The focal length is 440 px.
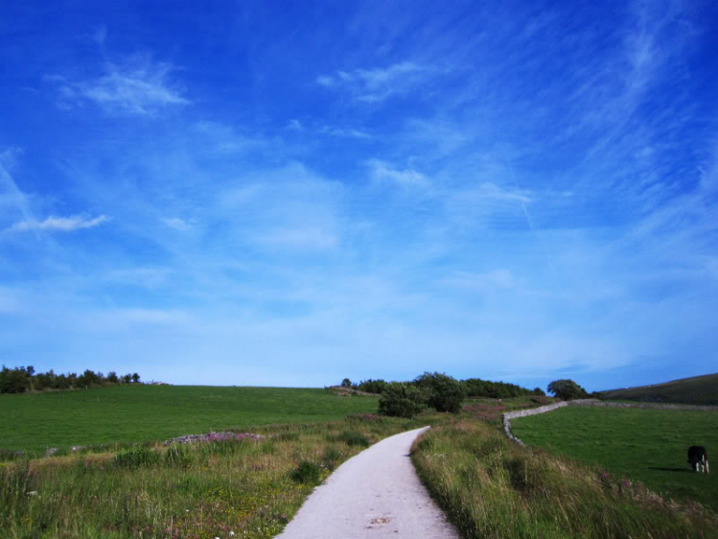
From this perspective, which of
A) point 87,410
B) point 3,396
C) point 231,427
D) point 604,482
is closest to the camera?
point 604,482

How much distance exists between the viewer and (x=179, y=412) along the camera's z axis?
59.3 m

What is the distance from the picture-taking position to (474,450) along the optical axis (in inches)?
745

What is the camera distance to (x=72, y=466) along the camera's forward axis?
589 inches

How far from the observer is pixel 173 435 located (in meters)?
37.0

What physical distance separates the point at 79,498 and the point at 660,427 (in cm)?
4840

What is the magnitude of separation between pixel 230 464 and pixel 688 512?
13.1 metres

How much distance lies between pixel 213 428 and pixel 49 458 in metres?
23.7

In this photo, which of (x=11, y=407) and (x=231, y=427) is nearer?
(x=231, y=427)

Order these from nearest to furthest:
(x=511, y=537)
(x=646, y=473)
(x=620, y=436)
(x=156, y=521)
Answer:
(x=511, y=537) → (x=156, y=521) → (x=646, y=473) → (x=620, y=436)

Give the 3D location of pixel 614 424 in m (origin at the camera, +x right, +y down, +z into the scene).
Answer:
(27.06, 16.45, 46.60)

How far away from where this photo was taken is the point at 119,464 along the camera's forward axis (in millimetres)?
15477

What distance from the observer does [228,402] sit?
77.9m

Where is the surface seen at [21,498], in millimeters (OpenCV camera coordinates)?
(-7079, 4812, 9225)

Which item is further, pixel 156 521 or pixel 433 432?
pixel 433 432

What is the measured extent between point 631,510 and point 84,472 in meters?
15.1

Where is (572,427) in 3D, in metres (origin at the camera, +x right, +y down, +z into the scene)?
(21.49, 15.94, 44.31)

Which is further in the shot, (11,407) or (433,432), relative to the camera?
(11,407)

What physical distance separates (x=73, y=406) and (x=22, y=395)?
23191mm

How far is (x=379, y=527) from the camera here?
898 centimetres

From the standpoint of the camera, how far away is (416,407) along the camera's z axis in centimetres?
6004

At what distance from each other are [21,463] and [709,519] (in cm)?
1507

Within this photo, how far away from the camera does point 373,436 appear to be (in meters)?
36.2
